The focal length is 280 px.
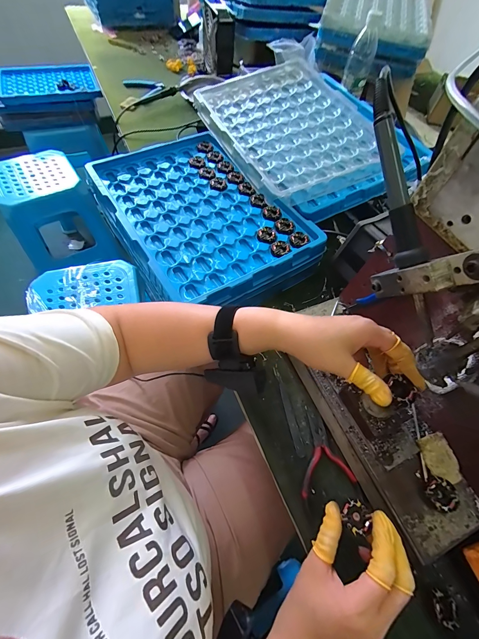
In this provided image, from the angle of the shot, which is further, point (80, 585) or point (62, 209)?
point (62, 209)

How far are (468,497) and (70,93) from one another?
1.72 meters

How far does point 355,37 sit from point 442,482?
3.142 ft

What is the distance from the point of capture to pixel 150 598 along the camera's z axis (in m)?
0.22

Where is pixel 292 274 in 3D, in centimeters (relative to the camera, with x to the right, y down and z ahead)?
(8.6, -7.2, 45.9)

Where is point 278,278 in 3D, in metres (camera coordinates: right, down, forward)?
(0.061, -0.064, 0.443)

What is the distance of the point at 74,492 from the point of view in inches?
8.65

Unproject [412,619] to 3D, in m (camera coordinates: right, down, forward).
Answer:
(0.170, 0.295, 0.279)

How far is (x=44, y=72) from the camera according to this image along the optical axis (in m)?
1.28

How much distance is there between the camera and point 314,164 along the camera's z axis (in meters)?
0.52

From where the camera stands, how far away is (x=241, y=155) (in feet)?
1.68

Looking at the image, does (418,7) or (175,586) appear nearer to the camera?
(175,586)

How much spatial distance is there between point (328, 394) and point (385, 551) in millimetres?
150

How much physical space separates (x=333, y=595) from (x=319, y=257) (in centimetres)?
41.6

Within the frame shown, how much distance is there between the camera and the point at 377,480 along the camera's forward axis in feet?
1.00

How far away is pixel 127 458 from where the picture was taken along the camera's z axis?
27.5cm

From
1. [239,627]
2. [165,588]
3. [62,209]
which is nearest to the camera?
[165,588]

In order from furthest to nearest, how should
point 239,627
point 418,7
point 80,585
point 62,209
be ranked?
point 62,209 → point 418,7 → point 239,627 → point 80,585

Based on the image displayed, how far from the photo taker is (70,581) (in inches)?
7.42

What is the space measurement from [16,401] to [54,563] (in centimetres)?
11.4

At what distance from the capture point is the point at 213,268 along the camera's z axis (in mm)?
429

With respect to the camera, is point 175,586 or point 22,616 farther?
point 175,586

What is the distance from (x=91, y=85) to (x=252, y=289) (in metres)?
1.54
